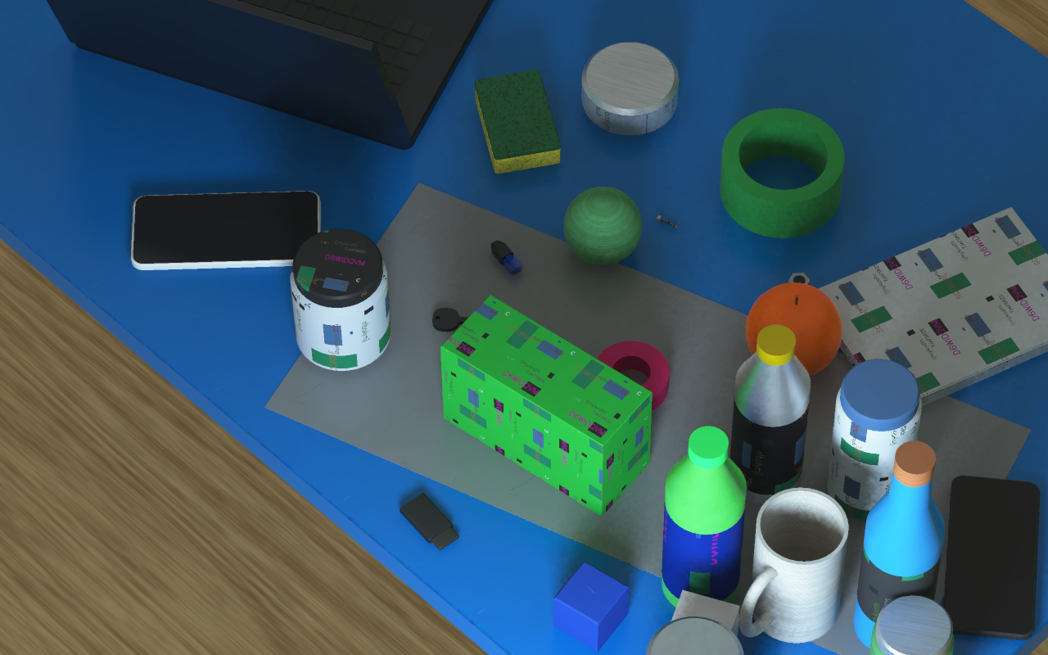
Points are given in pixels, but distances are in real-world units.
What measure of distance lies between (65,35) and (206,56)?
0.594 feet

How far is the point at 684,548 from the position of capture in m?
2.70

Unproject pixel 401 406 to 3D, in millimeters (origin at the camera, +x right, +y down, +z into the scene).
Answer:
(-101, 65, 2896)

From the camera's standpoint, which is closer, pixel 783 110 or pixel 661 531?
pixel 661 531

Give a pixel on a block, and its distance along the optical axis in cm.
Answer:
[590,606], 273.0 cm

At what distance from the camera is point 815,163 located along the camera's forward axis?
3.04 metres

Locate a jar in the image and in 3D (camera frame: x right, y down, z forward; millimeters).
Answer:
(870, 432), at (270, 82, 2726)

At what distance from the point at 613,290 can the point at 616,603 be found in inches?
13.35

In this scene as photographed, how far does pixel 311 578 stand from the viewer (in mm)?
3912

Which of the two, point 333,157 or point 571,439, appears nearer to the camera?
point 571,439

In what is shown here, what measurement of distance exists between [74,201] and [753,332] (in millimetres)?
608

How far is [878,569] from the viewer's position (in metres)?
2.66

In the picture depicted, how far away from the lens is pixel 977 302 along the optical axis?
2938 mm

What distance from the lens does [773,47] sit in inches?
123.14

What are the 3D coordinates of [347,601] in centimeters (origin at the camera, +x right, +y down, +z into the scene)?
(-19.6, 30.4, 389.3)

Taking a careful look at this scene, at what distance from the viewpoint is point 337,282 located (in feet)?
9.34

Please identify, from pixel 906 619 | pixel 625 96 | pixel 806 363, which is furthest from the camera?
pixel 625 96

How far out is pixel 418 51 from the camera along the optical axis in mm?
3111

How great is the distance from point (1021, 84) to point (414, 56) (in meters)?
0.54
